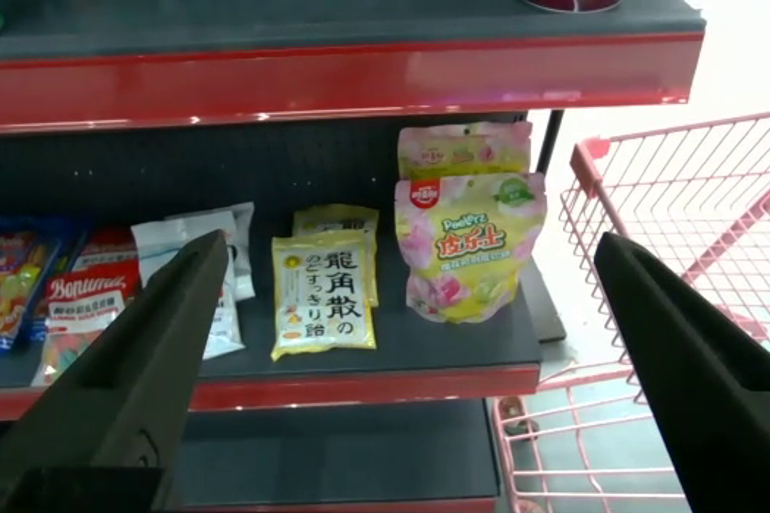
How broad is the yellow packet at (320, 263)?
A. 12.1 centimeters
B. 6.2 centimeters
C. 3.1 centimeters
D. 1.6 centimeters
A

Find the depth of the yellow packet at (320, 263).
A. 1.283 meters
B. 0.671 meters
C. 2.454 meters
B

